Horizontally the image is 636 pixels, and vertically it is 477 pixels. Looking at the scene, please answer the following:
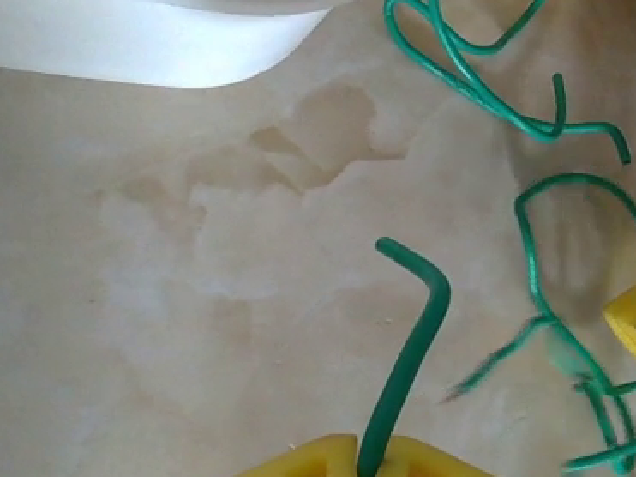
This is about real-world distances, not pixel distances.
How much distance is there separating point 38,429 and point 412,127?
0.414 feet

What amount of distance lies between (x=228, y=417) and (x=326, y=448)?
0.08 m

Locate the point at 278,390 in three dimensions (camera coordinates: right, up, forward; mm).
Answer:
(-10, -37, 169)

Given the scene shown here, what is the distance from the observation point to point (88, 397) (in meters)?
0.15

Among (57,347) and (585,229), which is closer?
(57,347)

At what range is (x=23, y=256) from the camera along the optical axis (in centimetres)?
15.6

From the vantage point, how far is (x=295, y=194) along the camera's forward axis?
18.2cm

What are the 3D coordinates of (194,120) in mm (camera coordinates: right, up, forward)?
(-32, 31, 178)

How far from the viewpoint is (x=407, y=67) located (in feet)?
0.67

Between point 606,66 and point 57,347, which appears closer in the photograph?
point 57,347

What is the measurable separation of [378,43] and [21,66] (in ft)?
0.33

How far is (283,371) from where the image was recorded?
0.17 meters

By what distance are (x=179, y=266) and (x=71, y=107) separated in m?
0.05

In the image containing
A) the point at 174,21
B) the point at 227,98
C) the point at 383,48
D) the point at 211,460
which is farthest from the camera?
the point at 383,48

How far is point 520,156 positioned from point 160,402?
13.1 cm

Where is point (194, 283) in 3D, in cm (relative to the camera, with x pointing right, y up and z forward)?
(-3.0, -1.1, 16.8)

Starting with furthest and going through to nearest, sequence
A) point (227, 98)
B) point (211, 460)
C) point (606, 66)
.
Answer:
1. point (606, 66)
2. point (227, 98)
3. point (211, 460)

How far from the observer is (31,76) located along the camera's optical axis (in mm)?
166

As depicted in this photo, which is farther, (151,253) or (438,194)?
(438,194)

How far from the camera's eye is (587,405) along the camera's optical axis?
0.20 m

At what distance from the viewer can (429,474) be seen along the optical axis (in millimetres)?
80

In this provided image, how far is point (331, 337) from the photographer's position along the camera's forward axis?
17.6cm

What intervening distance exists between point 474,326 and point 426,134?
2.31 inches
